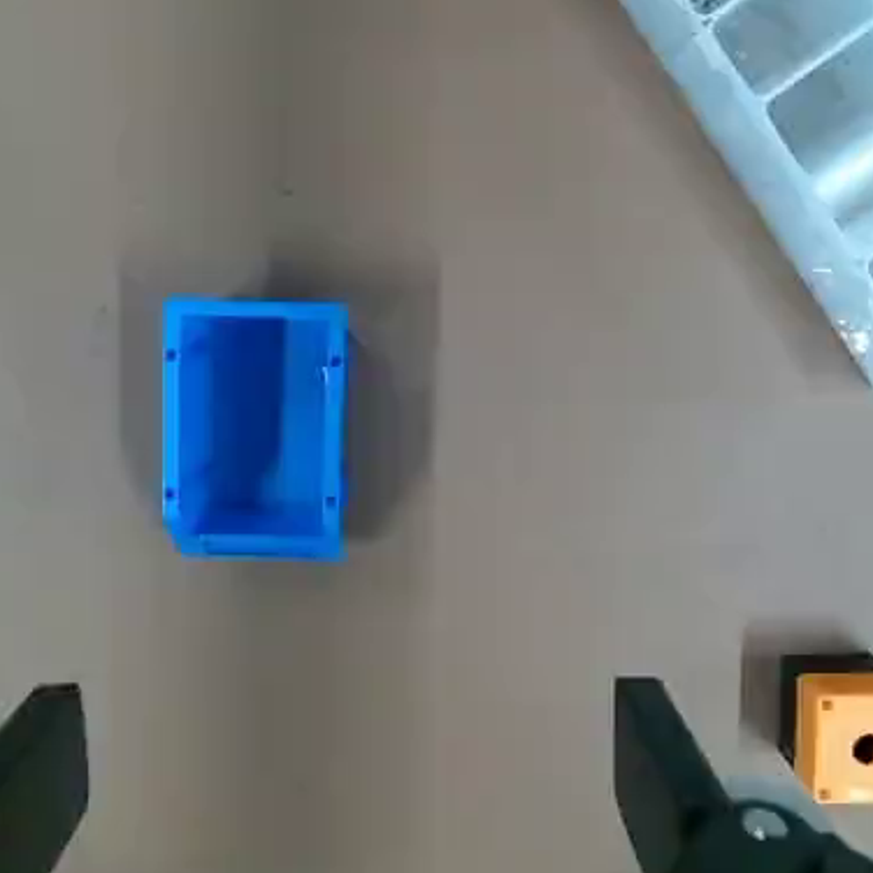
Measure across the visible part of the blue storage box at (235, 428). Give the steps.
Real span ≈ 11.1 cm
Endpoints: (163, 427), (342, 431)
Span in the image = sqrt((342 - 163)^2 + (431 - 427)^2) = 179 px
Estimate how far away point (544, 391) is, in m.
0.633
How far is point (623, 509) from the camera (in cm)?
64.1
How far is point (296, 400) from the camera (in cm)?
63.6
